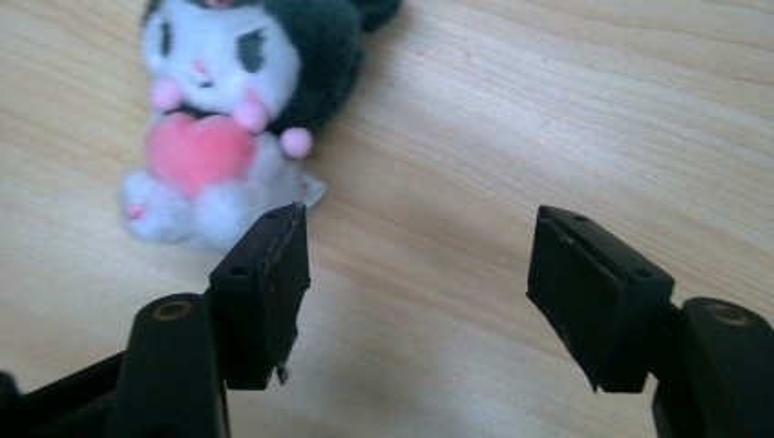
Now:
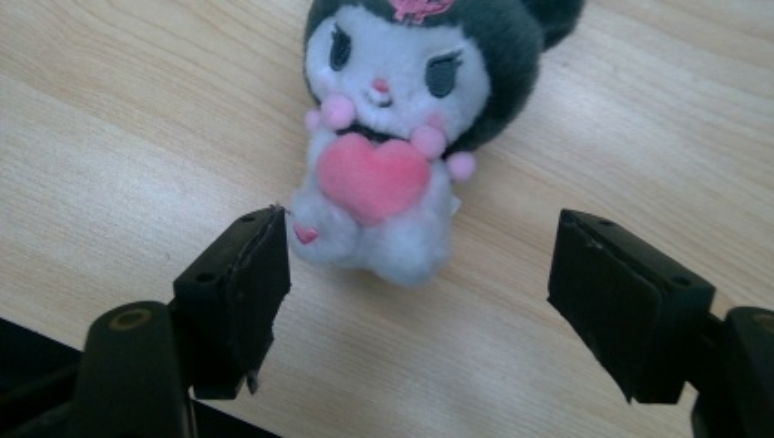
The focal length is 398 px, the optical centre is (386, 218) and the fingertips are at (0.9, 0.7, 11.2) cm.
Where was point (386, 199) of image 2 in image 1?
[201, 169]
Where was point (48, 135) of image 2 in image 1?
out of view
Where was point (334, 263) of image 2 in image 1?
[164, 237]
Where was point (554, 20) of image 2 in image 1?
[372, 3]
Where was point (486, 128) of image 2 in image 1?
[307, 101]
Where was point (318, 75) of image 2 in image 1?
[150, 64]
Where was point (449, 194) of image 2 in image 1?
[284, 168]
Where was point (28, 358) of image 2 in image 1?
out of view
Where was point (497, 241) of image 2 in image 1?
[370, 225]
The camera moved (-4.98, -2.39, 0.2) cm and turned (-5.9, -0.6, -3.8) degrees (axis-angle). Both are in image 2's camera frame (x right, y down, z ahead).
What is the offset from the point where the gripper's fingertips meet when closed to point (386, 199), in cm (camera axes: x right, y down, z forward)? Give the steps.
In image 1: (201, 169)
Lens distortion: small
With the camera's turn undone = (201, 169) rotated by (5.9, 0.6, 3.8) degrees = (208, 115)
Disparity in x = 208 - 386 = -178 px
Pixels from centre = 208 - 386 = -178 px
Depth = (focal length × move right - pixels from centre × move ahead) / disparity = (398 × (-4.98) - (-178) × 0.2) / (-178) = (-1982.04 - (-35.6)) / (-178) = -1946.44 / (-178) = 10.9 cm
Right of the camera = (x - centre x) × depth / focal length = (386 - 386) × 10.9 / 398 = 0.0 cm
Down from the camera = (y - centre y) × depth / focal length = (199 - 218) × 10.9 / 398 = -0.5 cm
Offset = (right, down, depth) - fingertips = (0.0, -0.5, 10.9) - (0.9, 0.7, 11.2) = (-0.9, -1.2, -0.3) cm
If I closed now, would that point be between the fingertips? maybe
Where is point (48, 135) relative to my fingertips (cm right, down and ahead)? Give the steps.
In image 1: out of view, so can't triangulate
Depth by eye ≈ 15.4 cm
Right of the camera = (x - centre x) × depth / focal length = (48 - 386) × 15.4 / 398 = -13.1 cm
Down from the camera = (y - centre y) × depth / focal length = (135 - 218) × 15.4 / 398 = -3.2 cm
Offset = (right, down, depth) - fingertips = (-13.1, -3.2, 15.4) - (0.9, 0.7, 11.2) = (-14.0, -3.9, 4.2) cm
If I closed now, would that point be between the fingertips? no
